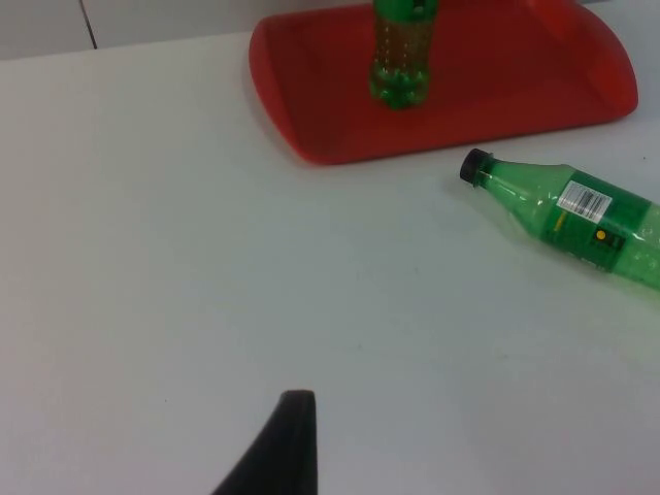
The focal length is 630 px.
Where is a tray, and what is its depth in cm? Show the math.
Location: (309, 114)
Edges: (257, 96), (623, 49)
Apparent size = √((623 - 257)² + (96 - 49)²) = 369 px
Actual size ≈ 38.5 cm
Distance from the camera = focal length × actual size / apparent size = 630 × 38.5 / 369 = 65.7 cm
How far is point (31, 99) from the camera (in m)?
0.647
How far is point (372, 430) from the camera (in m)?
0.421
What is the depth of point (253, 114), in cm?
63.5
